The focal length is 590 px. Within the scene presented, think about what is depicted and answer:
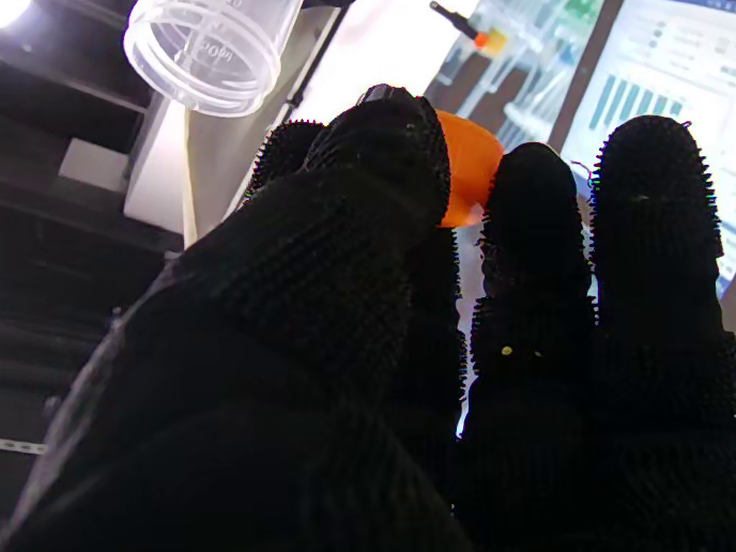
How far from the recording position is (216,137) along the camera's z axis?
5.842 feet

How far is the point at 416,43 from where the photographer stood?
1.137m

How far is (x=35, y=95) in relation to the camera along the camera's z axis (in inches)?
174.46

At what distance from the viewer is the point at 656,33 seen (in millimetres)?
768

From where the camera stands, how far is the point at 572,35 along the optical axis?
884 millimetres

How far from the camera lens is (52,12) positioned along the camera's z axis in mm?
4412

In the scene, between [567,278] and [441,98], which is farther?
[441,98]

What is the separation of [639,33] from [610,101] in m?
0.102

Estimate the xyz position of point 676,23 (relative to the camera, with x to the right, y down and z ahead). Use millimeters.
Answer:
(411, -337, 748)

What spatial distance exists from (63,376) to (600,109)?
319.2 centimetres

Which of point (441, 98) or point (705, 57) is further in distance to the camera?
point (441, 98)

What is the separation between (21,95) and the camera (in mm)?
4417

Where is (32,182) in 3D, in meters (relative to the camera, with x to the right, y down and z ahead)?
(-2.372, -0.668, 4.164)

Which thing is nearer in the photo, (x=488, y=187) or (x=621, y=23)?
(x=488, y=187)

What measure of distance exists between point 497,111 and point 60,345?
10.270ft

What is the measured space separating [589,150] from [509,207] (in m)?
0.756

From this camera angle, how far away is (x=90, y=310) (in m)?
3.782

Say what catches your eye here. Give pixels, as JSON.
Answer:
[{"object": "small orange cap", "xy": [466, 168]}]
